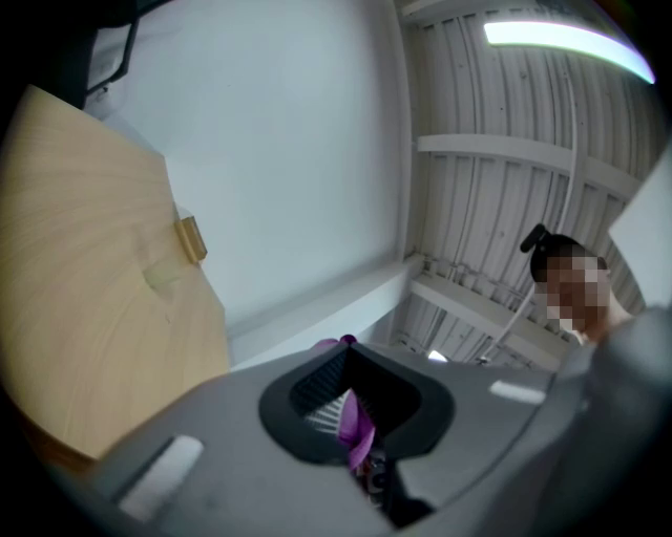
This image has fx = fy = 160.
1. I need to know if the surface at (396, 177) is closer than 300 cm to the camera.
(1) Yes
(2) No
1
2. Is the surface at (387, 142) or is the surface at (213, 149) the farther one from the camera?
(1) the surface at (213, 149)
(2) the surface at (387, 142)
2
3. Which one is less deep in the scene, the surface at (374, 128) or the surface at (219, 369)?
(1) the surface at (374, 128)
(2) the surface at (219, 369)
2
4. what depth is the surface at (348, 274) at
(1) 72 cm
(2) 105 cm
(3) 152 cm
3
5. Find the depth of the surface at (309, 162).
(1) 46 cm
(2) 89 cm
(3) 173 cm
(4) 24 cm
2
